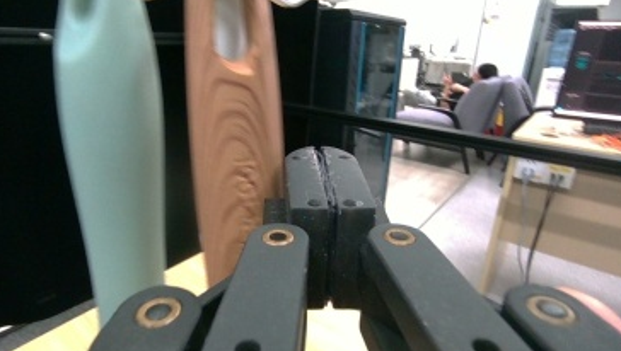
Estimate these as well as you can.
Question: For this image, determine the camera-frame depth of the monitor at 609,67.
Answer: 1.35 metres

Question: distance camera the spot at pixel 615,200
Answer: 1.20 metres

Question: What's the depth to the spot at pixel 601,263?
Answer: 1.28 metres

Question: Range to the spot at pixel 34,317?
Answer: 1.09 metres

